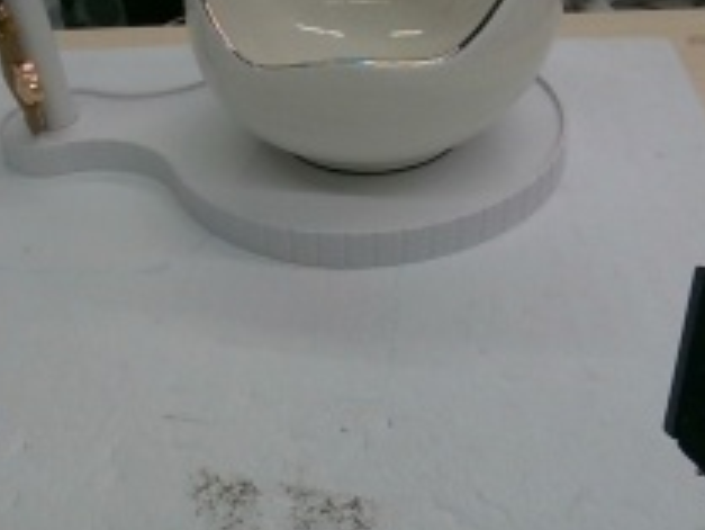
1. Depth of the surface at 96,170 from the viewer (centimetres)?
32.1 cm
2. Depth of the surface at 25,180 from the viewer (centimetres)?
31.9 cm
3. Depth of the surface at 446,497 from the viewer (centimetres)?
19.4 cm
